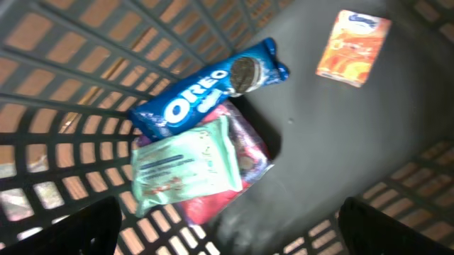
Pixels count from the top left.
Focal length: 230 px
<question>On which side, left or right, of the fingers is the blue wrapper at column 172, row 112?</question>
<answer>Hmm, left.</answer>
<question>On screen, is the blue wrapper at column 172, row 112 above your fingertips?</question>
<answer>Yes.</answer>
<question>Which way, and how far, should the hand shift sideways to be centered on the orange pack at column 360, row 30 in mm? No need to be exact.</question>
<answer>Close to 147 millimeters to the right.</answer>
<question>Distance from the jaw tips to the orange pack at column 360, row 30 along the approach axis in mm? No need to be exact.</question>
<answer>208 millimeters from the fingertips.</answer>
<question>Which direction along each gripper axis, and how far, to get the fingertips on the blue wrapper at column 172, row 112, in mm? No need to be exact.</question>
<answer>It's 61 millimeters to the left, 25 millimeters down and 164 millimeters forward.</answer>
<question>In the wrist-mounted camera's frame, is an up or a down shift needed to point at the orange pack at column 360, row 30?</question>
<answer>Needs to go up.</answer>
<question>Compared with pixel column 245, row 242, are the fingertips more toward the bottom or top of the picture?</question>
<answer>The fingertips are closer to the top edge than pixel column 245, row 242.</answer>
